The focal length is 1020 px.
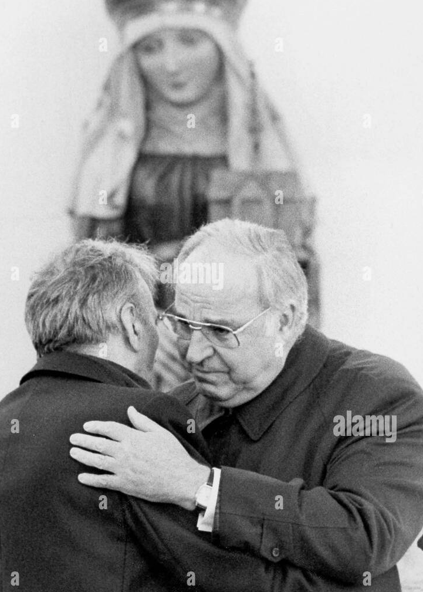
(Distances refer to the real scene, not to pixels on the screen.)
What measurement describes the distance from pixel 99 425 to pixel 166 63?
5.90ft

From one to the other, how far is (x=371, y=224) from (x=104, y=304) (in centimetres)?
152

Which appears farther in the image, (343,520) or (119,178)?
(119,178)

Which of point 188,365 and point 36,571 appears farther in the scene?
point 188,365

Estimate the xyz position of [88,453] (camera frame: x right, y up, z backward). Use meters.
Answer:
(-0.28, -0.35, -2.27)

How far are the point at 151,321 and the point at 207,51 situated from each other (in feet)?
4.91

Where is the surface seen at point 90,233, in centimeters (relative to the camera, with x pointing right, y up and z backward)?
(-44, 23, -372)

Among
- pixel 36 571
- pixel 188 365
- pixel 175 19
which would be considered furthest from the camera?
pixel 175 19

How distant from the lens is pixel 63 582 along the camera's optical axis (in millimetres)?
2289

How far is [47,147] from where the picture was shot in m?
3.70

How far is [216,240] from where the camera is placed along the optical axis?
2.69m

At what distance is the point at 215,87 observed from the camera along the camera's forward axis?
3.69 m

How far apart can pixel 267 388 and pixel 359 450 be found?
0.31 m

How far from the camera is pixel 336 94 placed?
12.1 feet

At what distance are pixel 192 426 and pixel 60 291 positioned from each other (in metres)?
0.46

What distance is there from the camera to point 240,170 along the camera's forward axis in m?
3.66

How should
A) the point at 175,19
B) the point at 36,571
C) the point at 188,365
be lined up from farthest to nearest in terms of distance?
the point at 175,19 > the point at 188,365 > the point at 36,571

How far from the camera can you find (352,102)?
368 cm

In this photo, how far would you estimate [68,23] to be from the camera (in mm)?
3693

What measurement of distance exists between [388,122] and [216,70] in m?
0.64

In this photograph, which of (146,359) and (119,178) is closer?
(146,359)

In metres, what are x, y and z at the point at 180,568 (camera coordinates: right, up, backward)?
(-0.07, -0.63, -2.34)

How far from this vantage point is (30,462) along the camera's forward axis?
7.52ft
